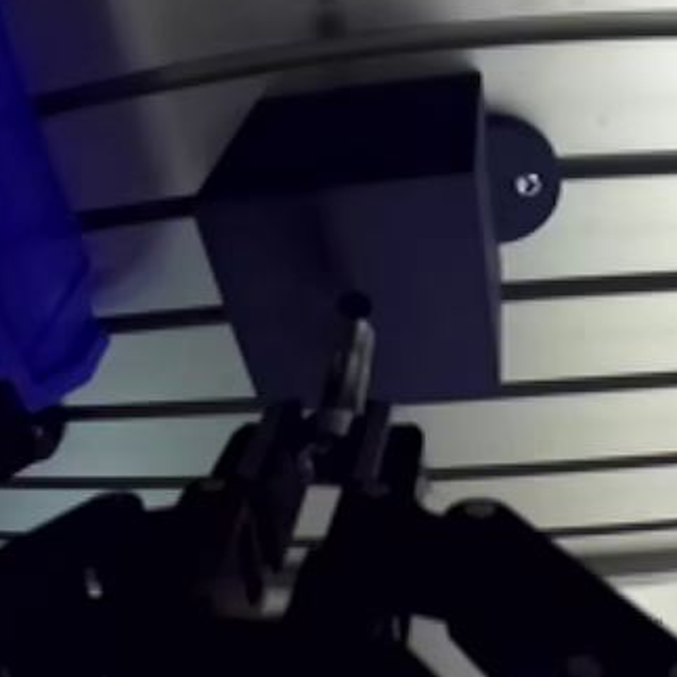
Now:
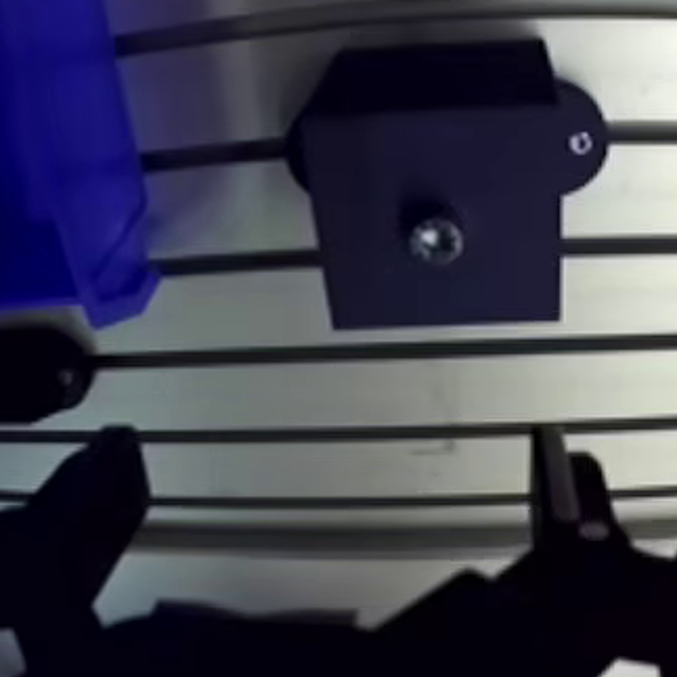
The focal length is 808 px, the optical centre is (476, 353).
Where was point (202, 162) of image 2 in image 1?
[140, 217]
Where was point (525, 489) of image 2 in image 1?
hidden
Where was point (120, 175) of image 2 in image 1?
[53, 241]
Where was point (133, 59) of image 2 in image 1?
[60, 118]
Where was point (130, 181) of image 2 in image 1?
[67, 244]
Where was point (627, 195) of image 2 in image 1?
[589, 234]
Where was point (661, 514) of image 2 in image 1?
[647, 548]
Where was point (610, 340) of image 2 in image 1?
[587, 380]
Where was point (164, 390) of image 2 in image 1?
[134, 439]
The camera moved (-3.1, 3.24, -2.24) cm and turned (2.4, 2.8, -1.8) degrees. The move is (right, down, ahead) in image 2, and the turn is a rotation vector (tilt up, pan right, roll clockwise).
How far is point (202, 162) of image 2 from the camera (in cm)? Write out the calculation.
Same point in image 1: (140, 217)
Lens distortion: too large to triangulate
Depth ≈ 30.3 cm
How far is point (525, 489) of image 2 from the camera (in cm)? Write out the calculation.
Same point in image 1: hidden, so can't triangulate
Depth ≈ 41.0 cm
